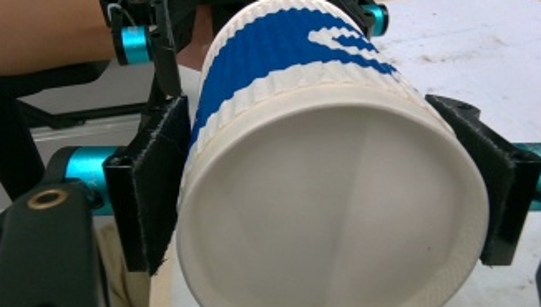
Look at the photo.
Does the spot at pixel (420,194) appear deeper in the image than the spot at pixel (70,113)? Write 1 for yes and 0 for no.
0
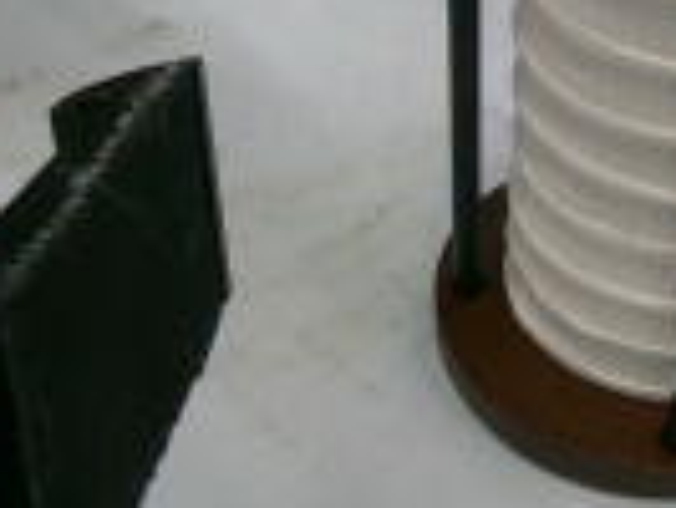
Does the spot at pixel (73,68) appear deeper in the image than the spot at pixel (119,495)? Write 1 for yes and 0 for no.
1
